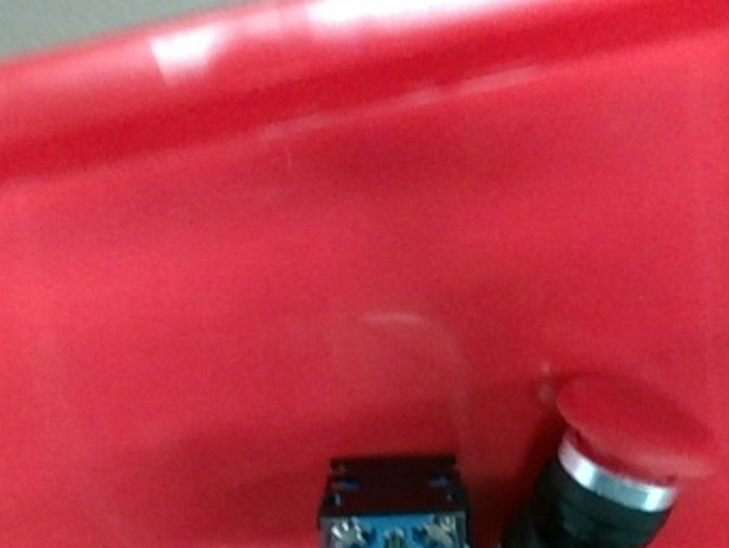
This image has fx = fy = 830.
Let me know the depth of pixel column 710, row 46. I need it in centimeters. 17.8
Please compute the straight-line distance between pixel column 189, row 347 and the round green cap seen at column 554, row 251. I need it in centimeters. not in view
